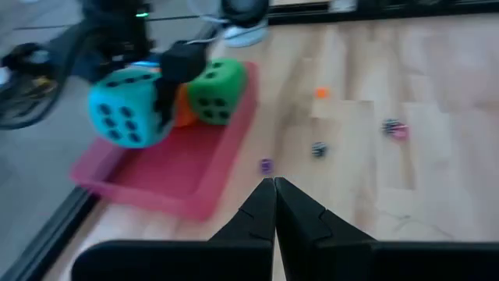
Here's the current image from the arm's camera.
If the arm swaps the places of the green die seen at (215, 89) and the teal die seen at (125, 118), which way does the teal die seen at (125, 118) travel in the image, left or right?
right

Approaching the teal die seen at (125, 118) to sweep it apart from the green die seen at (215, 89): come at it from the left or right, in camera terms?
right

